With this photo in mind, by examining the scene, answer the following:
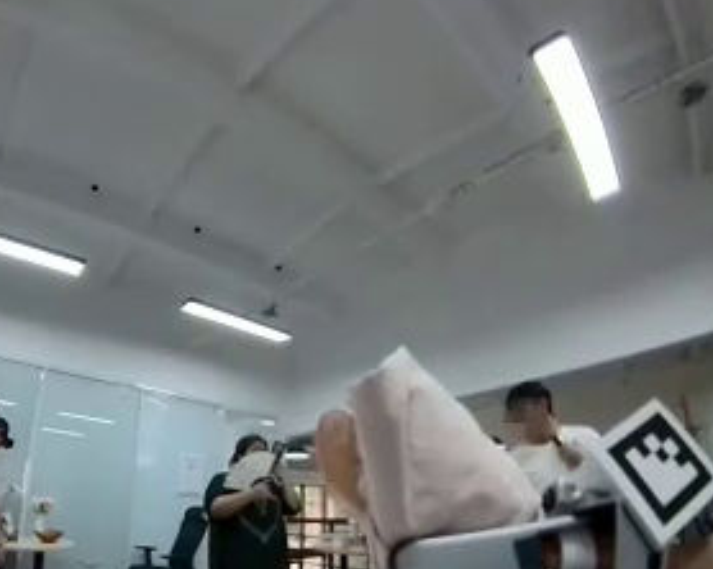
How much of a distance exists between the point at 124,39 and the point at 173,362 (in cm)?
323.2

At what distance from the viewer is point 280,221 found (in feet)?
12.527

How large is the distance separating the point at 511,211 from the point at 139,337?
162.39 inches

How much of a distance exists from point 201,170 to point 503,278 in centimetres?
310.2

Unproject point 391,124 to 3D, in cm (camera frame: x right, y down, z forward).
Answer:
(30.1, -123.6, 314.1)

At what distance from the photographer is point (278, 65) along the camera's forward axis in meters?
2.557

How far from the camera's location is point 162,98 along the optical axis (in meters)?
2.496

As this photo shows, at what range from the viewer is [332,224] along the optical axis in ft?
13.043

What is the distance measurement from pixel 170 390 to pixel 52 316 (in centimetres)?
153.0

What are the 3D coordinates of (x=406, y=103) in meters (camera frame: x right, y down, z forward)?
(0.411, -1.337, 3.002)

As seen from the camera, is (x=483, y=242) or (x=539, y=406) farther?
(x=483, y=242)

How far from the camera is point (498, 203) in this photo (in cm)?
404.2

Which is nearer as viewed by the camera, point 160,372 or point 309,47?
point 309,47

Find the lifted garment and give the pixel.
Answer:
[432,465]

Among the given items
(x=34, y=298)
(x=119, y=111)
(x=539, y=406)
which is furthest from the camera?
(x=34, y=298)

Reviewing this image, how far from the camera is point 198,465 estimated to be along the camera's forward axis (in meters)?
3.633

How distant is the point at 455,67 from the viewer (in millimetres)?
2779

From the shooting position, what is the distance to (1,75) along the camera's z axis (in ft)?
6.172
